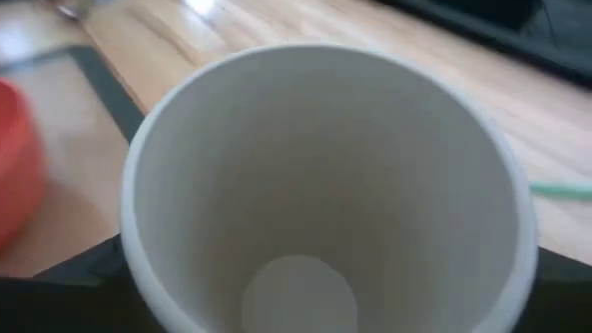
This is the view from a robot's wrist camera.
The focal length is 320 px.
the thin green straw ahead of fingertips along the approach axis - 0.134 m
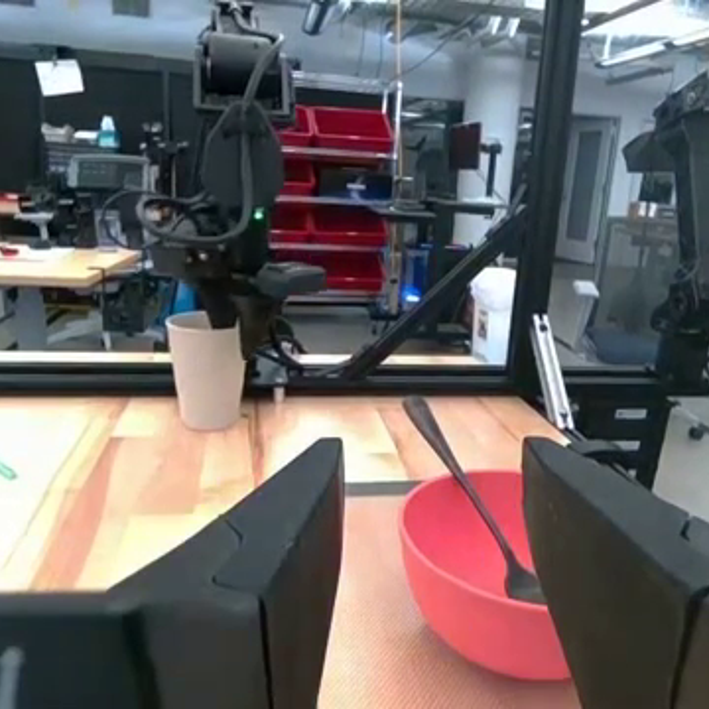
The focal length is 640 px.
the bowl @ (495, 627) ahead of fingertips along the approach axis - 0.146 m
